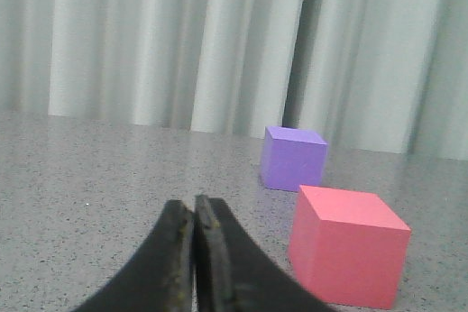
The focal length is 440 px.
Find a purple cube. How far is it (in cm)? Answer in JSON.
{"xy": [292, 159], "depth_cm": 49.3}
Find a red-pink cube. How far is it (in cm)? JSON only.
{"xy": [347, 245], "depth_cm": 29.5}
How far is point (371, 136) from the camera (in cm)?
74.3
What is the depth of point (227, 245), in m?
0.09
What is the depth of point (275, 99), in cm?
71.5
